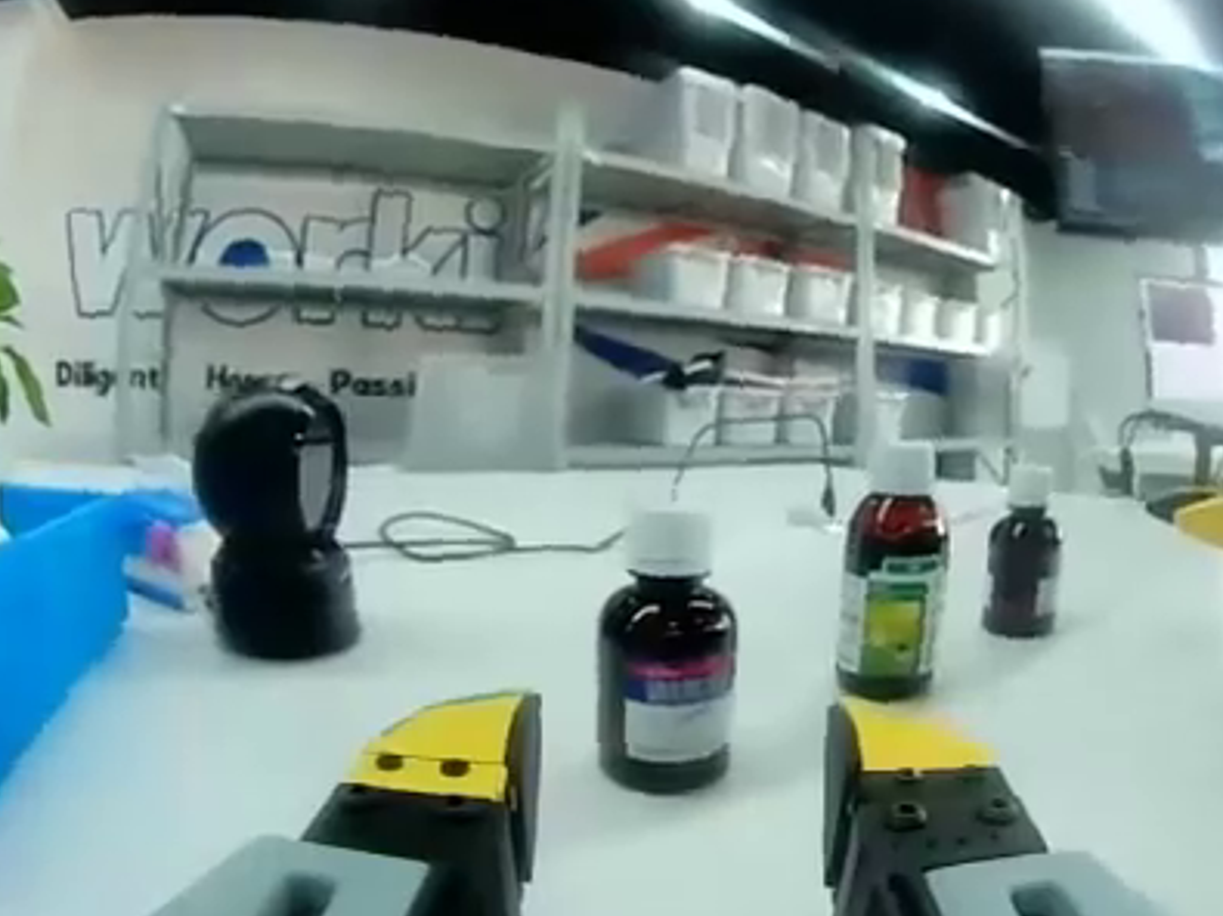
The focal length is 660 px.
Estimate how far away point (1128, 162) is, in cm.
91.9
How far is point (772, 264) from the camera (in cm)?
275.1
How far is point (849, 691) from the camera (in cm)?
27.8
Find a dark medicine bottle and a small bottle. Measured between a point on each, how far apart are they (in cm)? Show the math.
Dark medicine bottle: at (1023, 561), depth ≈ 33.0 cm
Small bottle: at (664, 629), depth ≈ 20.1 cm
Gap in the image plane ≈ 20.6 cm
Depth gap = 33.0 - 20.1 = 12.9 cm
Straight-line distance = √(gap in the image plane² + depth gap²) = √(20.6² + 12.9²) = 24.3 cm
